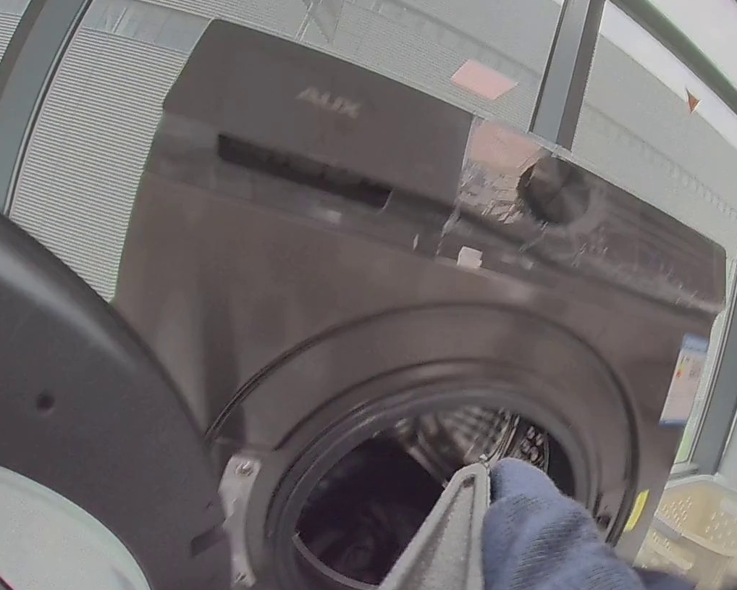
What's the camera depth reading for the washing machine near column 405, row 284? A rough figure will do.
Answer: 27 cm
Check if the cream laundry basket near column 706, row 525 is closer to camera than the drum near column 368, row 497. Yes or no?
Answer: no
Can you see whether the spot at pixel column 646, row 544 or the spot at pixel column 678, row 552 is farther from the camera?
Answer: the spot at pixel column 646, row 544
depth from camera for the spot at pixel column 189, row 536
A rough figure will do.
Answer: 21 cm
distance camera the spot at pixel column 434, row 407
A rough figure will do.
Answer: 29 cm
